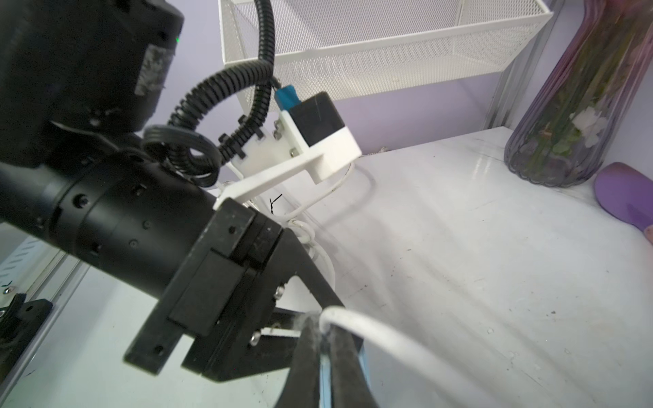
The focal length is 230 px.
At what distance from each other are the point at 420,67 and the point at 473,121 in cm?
32.6

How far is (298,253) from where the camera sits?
0.12 metres

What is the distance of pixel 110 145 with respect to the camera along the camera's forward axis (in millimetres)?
106

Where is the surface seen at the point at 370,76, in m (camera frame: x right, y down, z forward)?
(0.053, -0.126, 0.250)

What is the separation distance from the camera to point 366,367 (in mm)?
187

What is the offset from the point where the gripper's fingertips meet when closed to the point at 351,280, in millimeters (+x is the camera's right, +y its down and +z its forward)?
(31, 29, 150)

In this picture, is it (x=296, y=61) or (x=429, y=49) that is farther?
(x=429, y=49)

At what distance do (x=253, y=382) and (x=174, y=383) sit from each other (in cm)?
6.9

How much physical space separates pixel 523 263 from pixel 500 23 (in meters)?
0.23

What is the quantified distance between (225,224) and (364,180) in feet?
0.98

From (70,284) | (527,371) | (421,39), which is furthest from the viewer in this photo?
(70,284)

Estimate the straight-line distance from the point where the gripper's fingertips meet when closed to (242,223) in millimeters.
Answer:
55

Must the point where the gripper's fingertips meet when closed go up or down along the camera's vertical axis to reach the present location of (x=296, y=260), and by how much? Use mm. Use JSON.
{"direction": "up", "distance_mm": 22}

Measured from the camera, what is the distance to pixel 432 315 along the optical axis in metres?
0.21

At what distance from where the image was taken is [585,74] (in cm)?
26.4

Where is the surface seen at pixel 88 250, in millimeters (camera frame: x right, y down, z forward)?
(-100, 20, 98)

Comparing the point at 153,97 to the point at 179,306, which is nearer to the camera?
the point at 179,306

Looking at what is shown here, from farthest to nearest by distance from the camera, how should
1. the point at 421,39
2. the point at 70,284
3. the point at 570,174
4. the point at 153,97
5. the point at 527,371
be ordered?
the point at 570,174
the point at 70,284
the point at 421,39
the point at 527,371
the point at 153,97

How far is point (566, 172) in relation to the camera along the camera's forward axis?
1.018 feet

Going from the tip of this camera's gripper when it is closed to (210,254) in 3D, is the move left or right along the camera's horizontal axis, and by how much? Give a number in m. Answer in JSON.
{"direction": "left", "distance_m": 0.046}

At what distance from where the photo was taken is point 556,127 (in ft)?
0.97

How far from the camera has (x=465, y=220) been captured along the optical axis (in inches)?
11.45

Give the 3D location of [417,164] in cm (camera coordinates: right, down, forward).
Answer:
(16.3, -5.7, 39.1)

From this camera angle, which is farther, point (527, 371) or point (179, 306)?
point (527, 371)

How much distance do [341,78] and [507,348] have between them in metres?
0.28

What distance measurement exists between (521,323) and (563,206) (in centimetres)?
18.8

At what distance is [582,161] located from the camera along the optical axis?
29.8 cm
